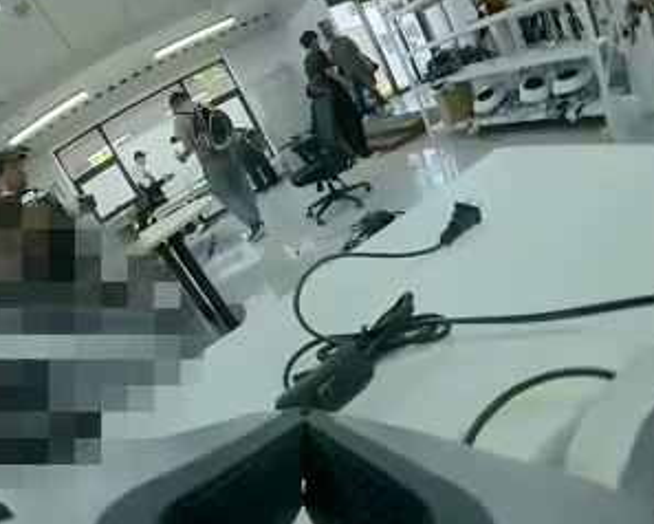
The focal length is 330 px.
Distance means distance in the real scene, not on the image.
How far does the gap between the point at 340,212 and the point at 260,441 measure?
9.000ft

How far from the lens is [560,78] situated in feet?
6.44

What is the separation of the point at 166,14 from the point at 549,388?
4.41m

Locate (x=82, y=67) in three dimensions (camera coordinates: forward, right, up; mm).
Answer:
(2821, -2685, 2169)

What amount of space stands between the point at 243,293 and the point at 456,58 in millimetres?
2870

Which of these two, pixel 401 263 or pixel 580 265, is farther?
pixel 401 263

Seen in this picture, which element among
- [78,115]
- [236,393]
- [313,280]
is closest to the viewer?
[236,393]

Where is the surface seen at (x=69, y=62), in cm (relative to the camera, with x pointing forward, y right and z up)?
(275.4, -284.0, 222.6)

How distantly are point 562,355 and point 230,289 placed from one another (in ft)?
8.11

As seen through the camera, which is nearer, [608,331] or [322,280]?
[608,331]

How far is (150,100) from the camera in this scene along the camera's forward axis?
3891 mm

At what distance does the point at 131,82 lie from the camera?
12.352 ft

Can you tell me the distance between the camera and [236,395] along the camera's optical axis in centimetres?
23.8

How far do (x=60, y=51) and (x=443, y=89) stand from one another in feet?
12.77

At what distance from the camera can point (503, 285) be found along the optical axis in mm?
215

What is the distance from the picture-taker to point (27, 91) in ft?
8.76

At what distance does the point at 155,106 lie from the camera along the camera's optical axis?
154.52 inches

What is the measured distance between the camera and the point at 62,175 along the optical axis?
12.719 feet

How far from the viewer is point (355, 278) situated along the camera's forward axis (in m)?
0.31

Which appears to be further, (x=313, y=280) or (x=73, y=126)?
(x=73, y=126)

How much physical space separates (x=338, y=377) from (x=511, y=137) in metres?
2.84

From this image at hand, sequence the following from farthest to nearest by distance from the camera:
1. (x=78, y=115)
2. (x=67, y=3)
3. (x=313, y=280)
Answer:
(x=78, y=115), (x=67, y=3), (x=313, y=280)

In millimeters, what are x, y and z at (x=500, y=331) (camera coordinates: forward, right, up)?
(182, 101, -40)
